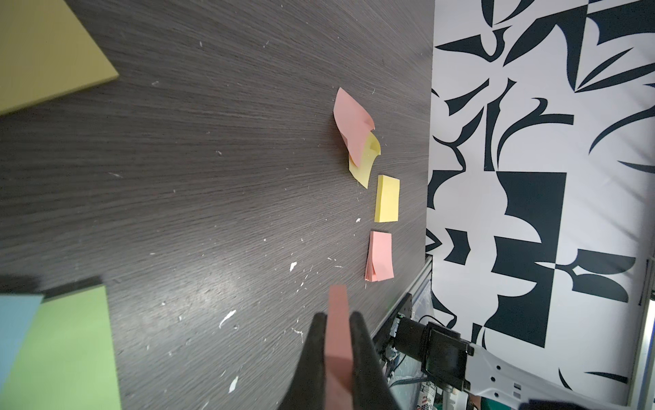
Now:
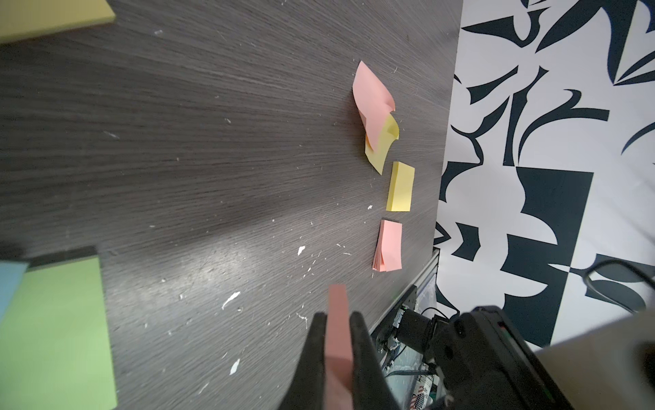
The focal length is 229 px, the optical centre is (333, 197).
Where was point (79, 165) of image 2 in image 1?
[88, 204]
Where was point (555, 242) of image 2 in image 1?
[539, 241]
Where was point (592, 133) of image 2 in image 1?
[560, 136]
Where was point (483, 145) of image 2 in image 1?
[464, 153]
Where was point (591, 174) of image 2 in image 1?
[564, 174]
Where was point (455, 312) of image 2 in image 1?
[452, 317]
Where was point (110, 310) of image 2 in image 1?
[115, 335]
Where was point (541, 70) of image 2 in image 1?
[510, 81]
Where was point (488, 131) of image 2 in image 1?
[467, 139]
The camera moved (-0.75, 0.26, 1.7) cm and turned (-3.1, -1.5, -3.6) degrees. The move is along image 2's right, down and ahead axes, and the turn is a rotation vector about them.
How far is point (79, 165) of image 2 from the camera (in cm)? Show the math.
In image 1: (88, 204)
Lens distortion: small
Corrected for the turn = (88, 204) rotated by (3.1, 1.5, 3.6) degrees = (101, 177)
Parallax in x = 101 - 79 = 22 px
Pixels from centre = 101 - 333 = -232 px
Depth = (focal length * move right - pixels from centre * move ahead) / parallax = (229 * (-0.75) - (-232) * 1.7) / 22 = (-171.75 - (-394.4)) / 22 = 222.65 / 22 = 10.1 cm
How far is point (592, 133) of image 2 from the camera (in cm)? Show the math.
In image 1: (560, 136)
Lens distortion: small
Corrected for the turn = (560, 136) rotated by (3.1, 1.5, 3.6) degrees = (580, 136)
Parallax in x = 580 - 592 = -12 px
Pixels from centre = 580 - 333 = 247 px
Depth = (focal length * move right - pixels from centre * move ahead) / parallax = (229 * (-0.75) - 247 * 1.7) / (-12) = (-171.75 - 419.9) / (-12) = -591.65 / (-12) = 49.3 cm
